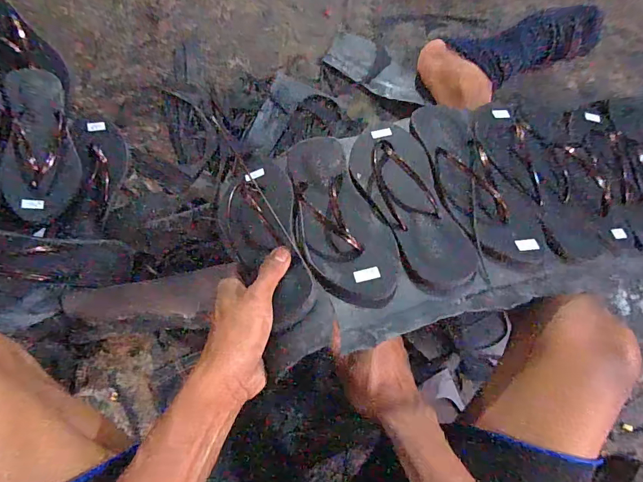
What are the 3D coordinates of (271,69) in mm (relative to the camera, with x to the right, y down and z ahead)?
(-79, -278, 646)

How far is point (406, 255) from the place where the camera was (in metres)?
0.403

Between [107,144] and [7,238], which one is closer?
[7,238]

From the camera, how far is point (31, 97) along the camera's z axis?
0.615 m

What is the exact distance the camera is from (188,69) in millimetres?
655

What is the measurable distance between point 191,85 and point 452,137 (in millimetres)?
423

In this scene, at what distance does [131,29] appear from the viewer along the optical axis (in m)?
0.666

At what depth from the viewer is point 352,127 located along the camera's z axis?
61.8 cm

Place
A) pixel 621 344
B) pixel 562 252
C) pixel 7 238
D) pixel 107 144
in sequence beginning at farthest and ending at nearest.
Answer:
pixel 107 144, pixel 7 238, pixel 562 252, pixel 621 344

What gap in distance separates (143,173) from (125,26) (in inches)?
9.96

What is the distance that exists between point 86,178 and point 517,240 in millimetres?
606

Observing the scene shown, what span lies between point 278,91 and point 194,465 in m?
0.527

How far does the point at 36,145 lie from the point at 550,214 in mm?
687

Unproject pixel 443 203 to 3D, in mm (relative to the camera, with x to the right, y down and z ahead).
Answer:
(133, -40, 431)

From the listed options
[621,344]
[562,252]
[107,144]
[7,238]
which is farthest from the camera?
[107,144]

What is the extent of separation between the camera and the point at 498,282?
1.284ft

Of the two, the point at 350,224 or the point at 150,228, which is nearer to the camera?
the point at 350,224

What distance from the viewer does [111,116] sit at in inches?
25.57

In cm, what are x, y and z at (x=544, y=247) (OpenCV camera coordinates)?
(23.4, 0.7, 41.7)

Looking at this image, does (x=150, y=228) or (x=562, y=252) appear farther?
(x=150, y=228)

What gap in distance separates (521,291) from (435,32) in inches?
18.16

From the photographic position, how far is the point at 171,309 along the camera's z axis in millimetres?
622

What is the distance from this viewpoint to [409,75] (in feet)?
2.045
